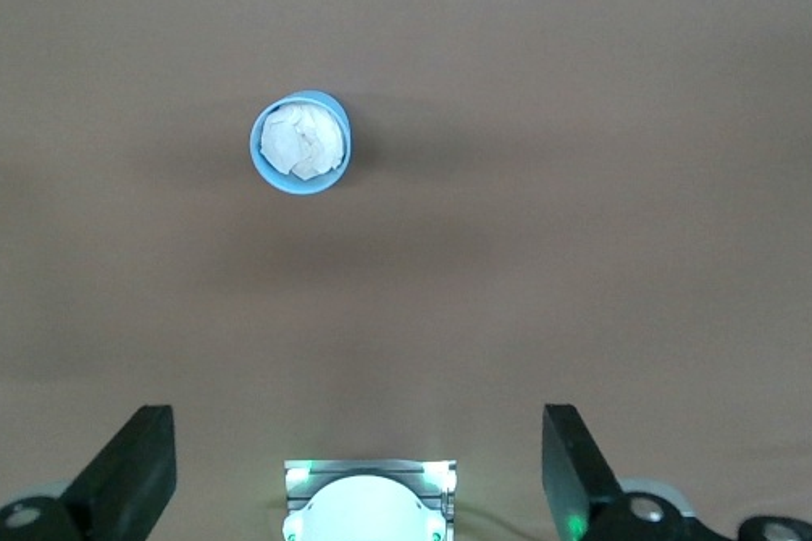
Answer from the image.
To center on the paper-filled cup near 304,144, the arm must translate left.
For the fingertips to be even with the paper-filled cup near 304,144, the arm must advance 14.3 inches.
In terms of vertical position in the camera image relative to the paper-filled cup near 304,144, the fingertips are further down.
